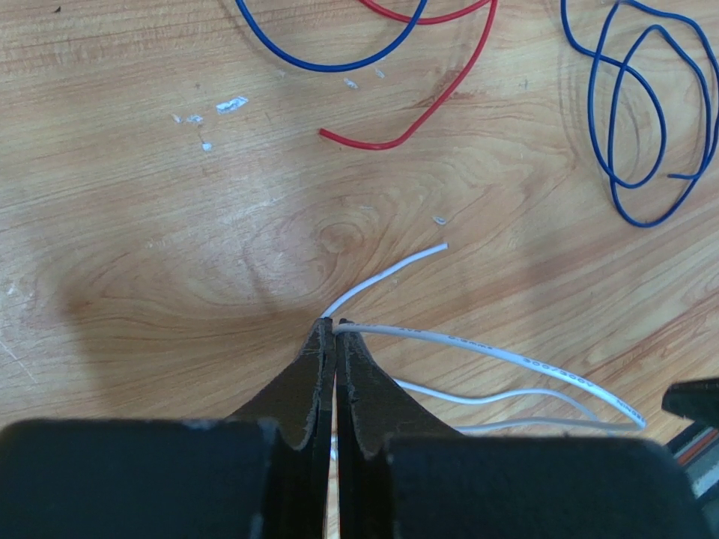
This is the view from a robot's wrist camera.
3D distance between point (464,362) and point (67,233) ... 14.0 centimetres
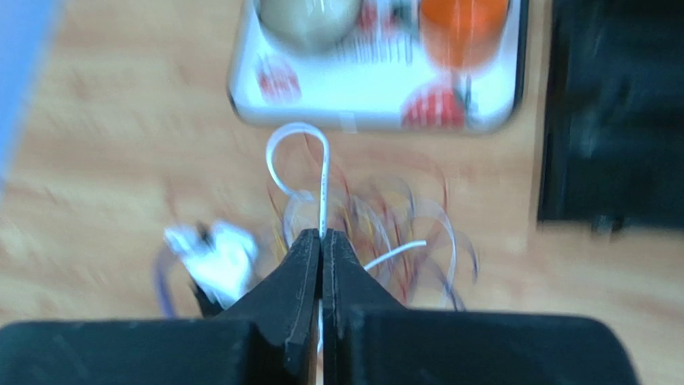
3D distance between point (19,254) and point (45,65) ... 31.7 centimetres
